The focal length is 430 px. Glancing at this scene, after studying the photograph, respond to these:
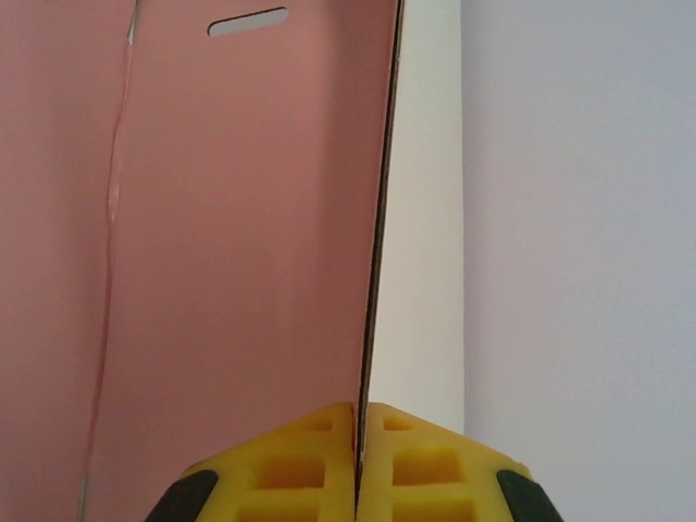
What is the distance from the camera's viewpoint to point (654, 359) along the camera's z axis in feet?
1.274

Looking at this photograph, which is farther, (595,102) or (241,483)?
(595,102)

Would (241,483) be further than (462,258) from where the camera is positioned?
No

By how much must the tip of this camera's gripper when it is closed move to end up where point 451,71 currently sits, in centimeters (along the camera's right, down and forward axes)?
(9.6, -21.5, 30.7)

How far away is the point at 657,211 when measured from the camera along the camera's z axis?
0.369 metres

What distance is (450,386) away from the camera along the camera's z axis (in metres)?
0.432

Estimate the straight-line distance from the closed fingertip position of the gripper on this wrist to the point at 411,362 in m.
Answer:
0.267

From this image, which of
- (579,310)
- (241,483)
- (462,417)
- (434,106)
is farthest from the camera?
(462,417)

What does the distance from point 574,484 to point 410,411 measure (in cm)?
23.9

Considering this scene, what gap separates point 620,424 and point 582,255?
0.172 meters

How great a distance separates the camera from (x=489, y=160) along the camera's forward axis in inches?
17.49

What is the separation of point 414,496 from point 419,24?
36.1cm

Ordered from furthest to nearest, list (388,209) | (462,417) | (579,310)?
(462,417)
(579,310)
(388,209)

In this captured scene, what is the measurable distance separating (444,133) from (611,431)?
0.337m

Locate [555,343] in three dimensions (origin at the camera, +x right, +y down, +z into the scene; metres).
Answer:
(0.212, 0.086, 0.437)

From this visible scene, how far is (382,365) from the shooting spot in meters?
0.311

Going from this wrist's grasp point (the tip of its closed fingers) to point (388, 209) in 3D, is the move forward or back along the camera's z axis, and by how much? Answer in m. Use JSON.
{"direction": "forward", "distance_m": 0.216}

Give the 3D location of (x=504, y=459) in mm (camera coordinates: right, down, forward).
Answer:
(25, 32, 68)

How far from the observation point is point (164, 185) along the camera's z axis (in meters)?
0.166

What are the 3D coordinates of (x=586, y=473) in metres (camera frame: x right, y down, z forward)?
(0.247, 0.223, 0.439)

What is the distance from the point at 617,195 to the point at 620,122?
6.4 cm

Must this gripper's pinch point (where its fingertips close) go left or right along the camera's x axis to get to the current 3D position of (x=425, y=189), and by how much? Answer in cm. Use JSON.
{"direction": "right", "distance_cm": 6.3}

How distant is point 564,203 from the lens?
410 millimetres

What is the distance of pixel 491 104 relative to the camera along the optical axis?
0.434 meters

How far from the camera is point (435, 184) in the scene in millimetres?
377

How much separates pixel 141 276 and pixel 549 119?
15.43 inches

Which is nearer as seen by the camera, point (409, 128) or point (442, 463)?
point (442, 463)
